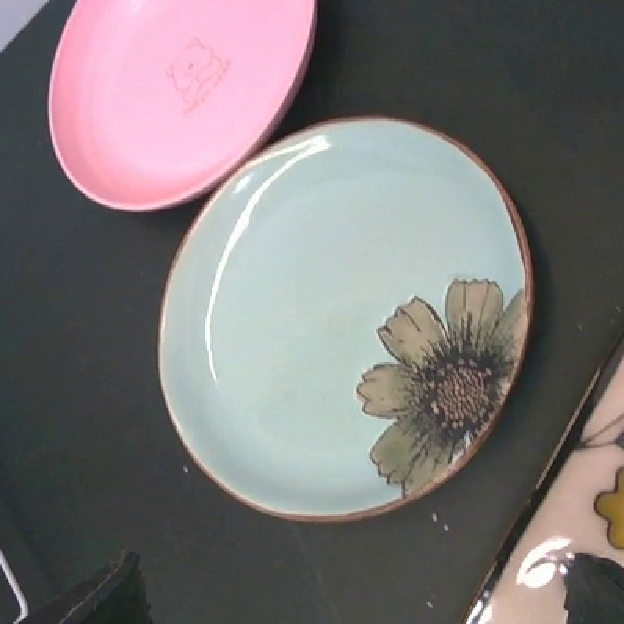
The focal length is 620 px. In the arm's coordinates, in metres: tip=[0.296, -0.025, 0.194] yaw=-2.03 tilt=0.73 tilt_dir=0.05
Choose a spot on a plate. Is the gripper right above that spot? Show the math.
Plate: pixel (348, 304)
Going straight down, the gripper lands at: (526, 522)
Error right in the picture ≈ -0.081 m
Error up in the picture ≈ 0.104 m
Picture right, in the arm's axes = (cos(yaw), sin(yaw)) = (cos(-2.03), sin(-2.03)) = (-0.443, -0.896)
Picture up, in the arm's axes = (-sin(yaw), cos(yaw)) = (0.896, -0.443)
Move = error right · picture right + error up · picture up = -0.081 · (-0.443, -0.896) + 0.104 · (0.896, -0.443) = (0.129, 0.027) m
Goal = tip + move = (0.296, -0.025) + (0.129, 0.027) = (0.425, 0.002) m
Distance to move = √(0.129² + 0.027²) = 0.132 m
Lined up (within 0.02 m)? 0.132 ≥ 0.02, so no
